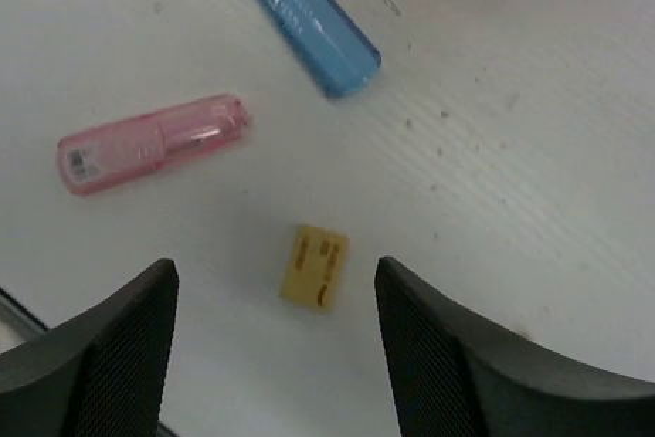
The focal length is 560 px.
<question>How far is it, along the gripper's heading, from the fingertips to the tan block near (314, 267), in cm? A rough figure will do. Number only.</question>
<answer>4</answer>
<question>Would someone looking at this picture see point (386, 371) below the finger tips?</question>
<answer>yes</answer>
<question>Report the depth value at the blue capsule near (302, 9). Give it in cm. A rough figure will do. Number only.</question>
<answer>23</answer>
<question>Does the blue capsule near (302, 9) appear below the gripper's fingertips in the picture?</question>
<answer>no</answer>
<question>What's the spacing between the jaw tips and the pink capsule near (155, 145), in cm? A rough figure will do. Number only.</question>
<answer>11</answer>
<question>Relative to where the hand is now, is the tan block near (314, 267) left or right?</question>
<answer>right</answer>
